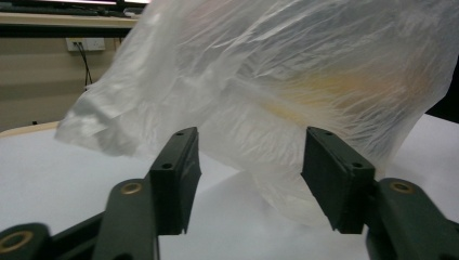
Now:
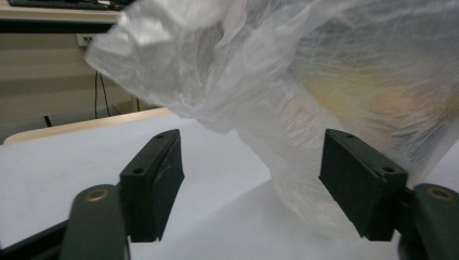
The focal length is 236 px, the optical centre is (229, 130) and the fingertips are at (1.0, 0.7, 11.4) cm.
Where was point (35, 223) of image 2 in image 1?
[28, 205]
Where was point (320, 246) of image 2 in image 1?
[293, 234]
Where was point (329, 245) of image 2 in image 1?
[300, 233]
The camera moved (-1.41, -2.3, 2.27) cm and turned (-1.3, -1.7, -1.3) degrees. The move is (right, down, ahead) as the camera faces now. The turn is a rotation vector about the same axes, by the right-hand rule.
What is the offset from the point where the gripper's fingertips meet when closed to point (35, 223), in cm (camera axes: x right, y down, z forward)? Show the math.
Same point in image 1: (28, 205)
Lens distortion: small
Without the rotation = (28, 205) rotated by (1.3, 1.7, 1.3) degrees = (40, 193)
Disparity in y = 193 - 223 = -30 px
Pixels from centre = 193 - 130 = 63 px
Depth = (focal length * move down - pixels from centre * move ahead) / disparity = (236 * (-2.3) - 63 * 2.27) / (-30) = (-542.8 - 143.01) / (-30) = -685.81 / (-30) = 22.9 cm
Right of the camera: about -19.1 cm
Down from the camera: about 9.2 cm
From the fingertips = (right, down, depth) - fingertips = (-19.1, 9.2, 22.9) - (1.0, 0.7, 11.4) = (-20.1, 8.5, 11.5) cm
If I closed now, would that point be between the fingertips? no
